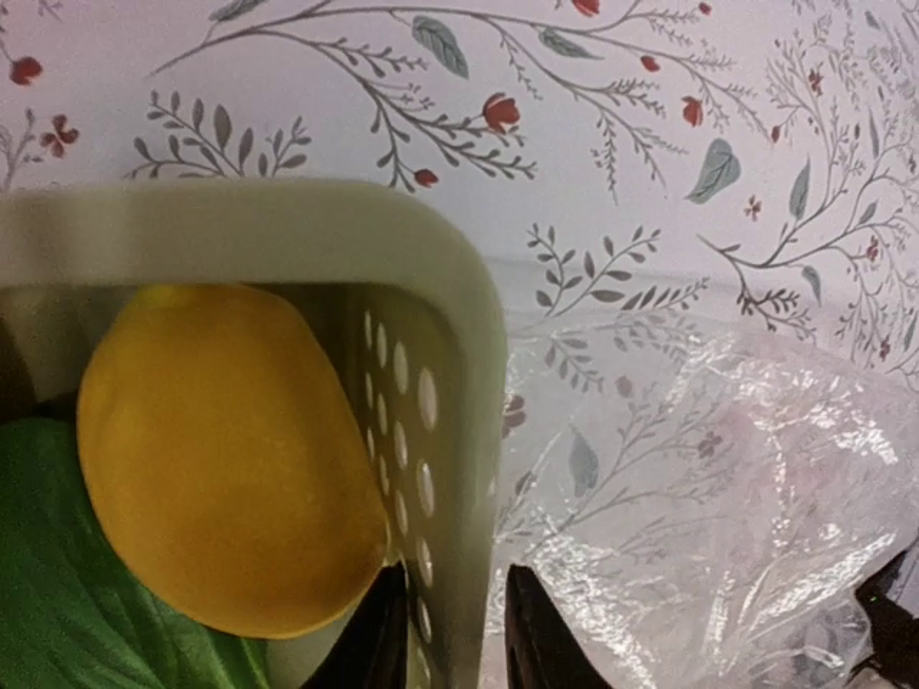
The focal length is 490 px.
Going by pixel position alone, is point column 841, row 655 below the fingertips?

yes

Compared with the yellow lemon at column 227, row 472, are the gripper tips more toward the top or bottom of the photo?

bottom

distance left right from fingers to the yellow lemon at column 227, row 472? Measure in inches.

left by 1.5

